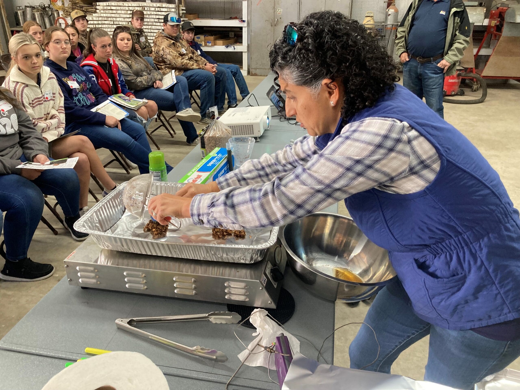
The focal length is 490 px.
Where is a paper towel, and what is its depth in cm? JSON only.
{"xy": [265, 340], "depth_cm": 108.7}
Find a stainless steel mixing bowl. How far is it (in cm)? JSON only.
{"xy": [334, 256], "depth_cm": 139.7}
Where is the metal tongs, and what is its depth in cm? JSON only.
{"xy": [174, 319], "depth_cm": 114.8}
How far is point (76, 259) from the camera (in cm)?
120.6
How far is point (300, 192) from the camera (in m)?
0.975
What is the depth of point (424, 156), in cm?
93.2
